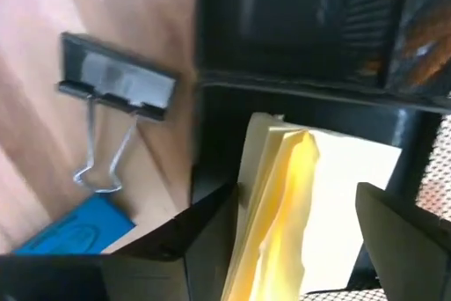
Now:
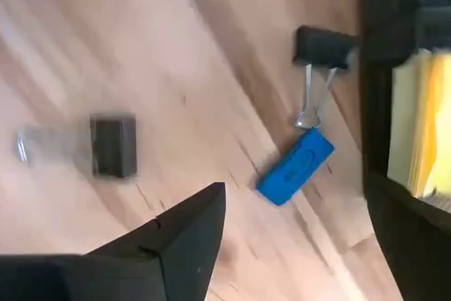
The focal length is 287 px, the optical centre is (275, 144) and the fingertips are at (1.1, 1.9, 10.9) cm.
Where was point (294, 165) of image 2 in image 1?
[62, 242]
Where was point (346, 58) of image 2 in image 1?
[163, 99]
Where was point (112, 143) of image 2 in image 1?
out of view
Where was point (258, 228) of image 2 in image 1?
out of view
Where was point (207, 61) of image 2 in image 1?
out of view
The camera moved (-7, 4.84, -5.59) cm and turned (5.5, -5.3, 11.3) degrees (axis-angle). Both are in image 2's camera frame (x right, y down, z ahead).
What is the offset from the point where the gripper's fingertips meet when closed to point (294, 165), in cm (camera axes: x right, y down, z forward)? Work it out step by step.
Match in image 1: (62, 242)
Lens distortion: small
Corrected for the turn = (62, 242) rotated by (-5.5, 5.3, -11.3) degrees = (117, 304)
Disparity in x = 117 − 294 = -177 px
Pixels from centre = 117 − 275 = -158 px
Depth = (focal length × move right − pixels from centre × move ahead) ÷ disparity = (287 × (-7) − (-158) × (-5.59)) ÷ (-177) = (-2009 − 883.22) ÷ (-177) = -2892.22 ÷ (-177) = 16.3 cm
Right of the camera = (x − centre x) × depth ÷ focal length = (294 − 275) × 16.3 ÷ 287 = 1.1 cm
Down from the camera = (y − centre y) × depth ÷ focal length = (165 − 144) × 16.3 ÷ 287 = 1.2 cm
Offset = (right, down, depth) − fingertips = (1.1, 1.2, 16.3) − (1.1, 1.9, 10.9) = (0.0, -0.7, 5.4) cm
Between the fingers? no
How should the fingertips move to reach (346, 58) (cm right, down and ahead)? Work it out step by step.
Match in image 1: (163, 99)
Lens distortion: small
Corrected for the turn = (163, 99) rotated by (-5.5, 5.3, -11.3) degrees = (189, 147)
Disparity in x = 189 − 346 = -157 px
Pixels from centre = 189 − 275 = -86 px
Depth = (focal length × move right − pixels from centre × move ahead) ÷ disparity = (287 × (-7) − (-86) × (-5.59)) ÷ (-157) = (-2009 − 480.74) ÷ (-157) = -2489.74 ÷ (-157) = 15.9 cm
Right of the camera = (x − centre x) × depth ÷ focal length = (346 − 275) × 15.9 ÷ 287 = 3.9 cm
Down from the camera = (y − centre y) × depth ÷ focal length = (58 − 144) × 15.9 ÷ 287 = -4.8 cm
Offset = (right, down, depth) − fingertips = (3.9, -4.8, 15.9) − (1.1, 1.9, 10.9) = (2.8, -6.7, 5.0) cm
Between the fingers? no
